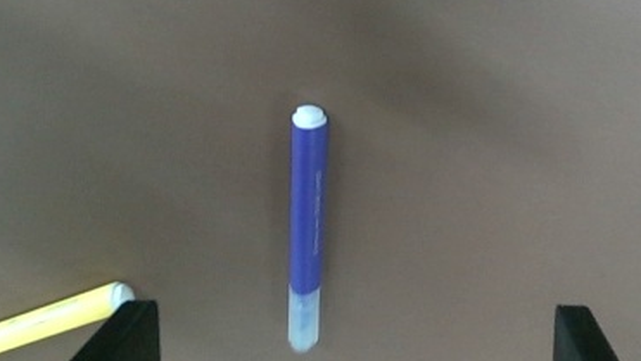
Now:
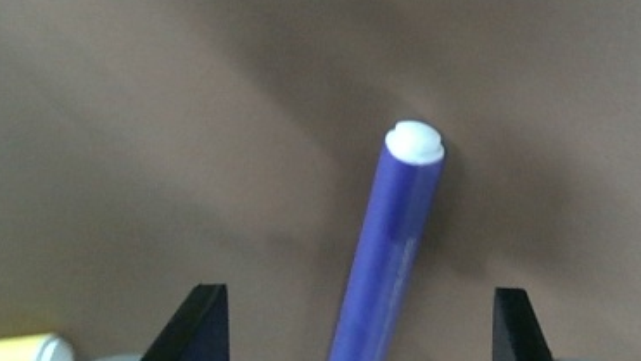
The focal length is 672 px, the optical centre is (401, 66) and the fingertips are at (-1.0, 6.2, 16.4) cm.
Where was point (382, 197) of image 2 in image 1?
[298, 150]
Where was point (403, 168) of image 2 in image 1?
[303, 132]
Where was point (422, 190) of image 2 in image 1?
[317, 139]
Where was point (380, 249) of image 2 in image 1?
[302, 178]
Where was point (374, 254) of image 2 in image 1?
[298, 179]
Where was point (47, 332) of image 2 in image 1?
[113, 281]
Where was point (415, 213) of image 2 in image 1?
[316, 152]
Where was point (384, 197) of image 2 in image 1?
[298, 150]
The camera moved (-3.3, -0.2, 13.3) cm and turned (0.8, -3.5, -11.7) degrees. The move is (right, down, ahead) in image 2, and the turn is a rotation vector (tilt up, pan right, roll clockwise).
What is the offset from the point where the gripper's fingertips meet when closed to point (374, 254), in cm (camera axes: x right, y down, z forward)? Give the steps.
Same point in image 1: (298, 179)
Lens distortion: small
With the camera's turn undone = (298, 179) rotated by (-0.8, 3.5, 11.7) degrees = (318, 169)
Disparity in y = 169 − 254 = -85 px
Pixels from centre = 169 − 66 = 103 px
Depth = (focal length × move down − pixels from centre × move ahead) ÷ disparity = (672 × (-0.2) − 103 × 13.3) ÷ (-85) = (-134.4 − 1369.9) ÷ (-85) = -1504.3 ÷ (-85) = 17.7 cm
Right of the camera = (x − centre x) × depth ÷ focal length = (374 − 401) × 17.7 ÷ 672 = -0.7 cm
Down from the camera = (y − centre y) × depth ÷ focal length = (254 − 66) × 17.7 ÷ 672 = 5.0 cm
Offset = (right, down, depth) − fingertips = (-0.7, 5.0, 17.7) − (-1.0, 6.2, 16.4) = (0.3, -1.2, 1.3) cm
Is that point where the fingertips would close? maybe
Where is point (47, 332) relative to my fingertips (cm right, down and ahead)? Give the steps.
Same point in image 1: (113, 281)
Lens distortion: small
With the camera's turn undone = (113, 281) rotated by (-0.8, 3.5, 11.7) degrees = (122, 228)
Disparity in y = 228 − 332 = -104 px
Pixels from centre = 228 − 66 = 162 px
Depth = (focal length × move down − pixels from centre × move ahead) ÷ disparity = (672 × (-0.2) − 162 × 13.3) ÷ (-104) = (-134.4 − 2154.6) ÷ (-104) = -2289 ÷ (-104) = 22.0 cm
Right of the camera ≈ -11.8 cm
Down from the camera ≈ 8.8 cm
Offset = (right, down, depth) − fingertips = (-11.8, 8.8, 22.0) − (-1.0, 6.2, 16.4) = (-10.8, 2.6, 5.6) cm
Is that point where the fingertips would close? no
